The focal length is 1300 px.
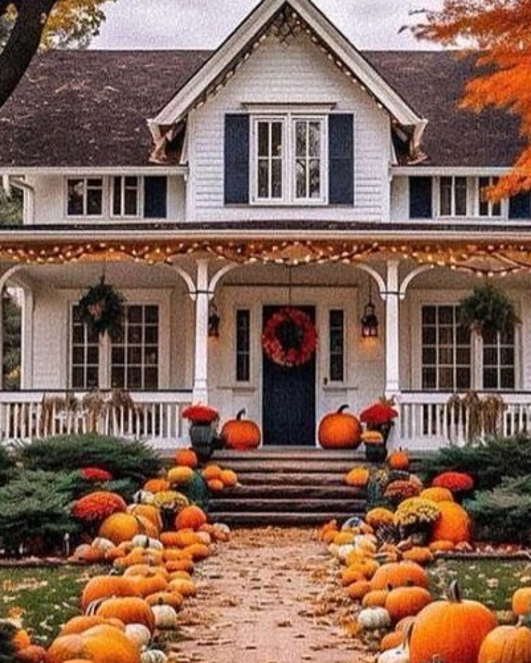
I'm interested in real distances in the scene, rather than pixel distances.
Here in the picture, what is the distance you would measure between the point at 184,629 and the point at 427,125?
15.5m

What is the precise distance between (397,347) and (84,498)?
7830 millimetres

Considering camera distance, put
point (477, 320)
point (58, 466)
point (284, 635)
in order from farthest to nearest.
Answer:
point (477, 320), point (58, 466), point (284, 635)

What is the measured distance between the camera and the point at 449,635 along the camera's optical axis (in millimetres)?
7404

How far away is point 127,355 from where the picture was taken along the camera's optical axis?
74.8 feet

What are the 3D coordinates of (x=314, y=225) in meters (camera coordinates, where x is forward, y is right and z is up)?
(21.09, 0.79, 1.71)

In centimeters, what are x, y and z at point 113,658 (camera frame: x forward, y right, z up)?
(732, -86, -185)

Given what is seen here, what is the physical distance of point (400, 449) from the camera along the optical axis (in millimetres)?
19481

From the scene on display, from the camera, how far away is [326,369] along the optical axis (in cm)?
2211

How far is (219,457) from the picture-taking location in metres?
19.2

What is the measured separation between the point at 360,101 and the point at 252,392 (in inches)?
210

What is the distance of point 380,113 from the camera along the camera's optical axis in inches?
885

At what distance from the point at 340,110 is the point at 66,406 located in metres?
7.03

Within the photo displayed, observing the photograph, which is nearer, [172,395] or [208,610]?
[208,610]

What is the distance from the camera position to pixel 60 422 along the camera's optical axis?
65.7 ft

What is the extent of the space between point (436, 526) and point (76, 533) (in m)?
3.98

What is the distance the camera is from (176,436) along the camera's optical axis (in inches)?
793

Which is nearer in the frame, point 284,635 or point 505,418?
point 284,635

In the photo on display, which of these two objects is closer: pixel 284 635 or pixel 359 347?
pixel 284 635

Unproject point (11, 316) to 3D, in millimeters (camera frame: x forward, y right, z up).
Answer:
(38788, -7534, 419)

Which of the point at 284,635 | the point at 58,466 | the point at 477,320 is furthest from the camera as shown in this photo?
the point at 477,320

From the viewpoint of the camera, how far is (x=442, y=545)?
45.3 ft

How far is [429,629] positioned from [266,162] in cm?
1583
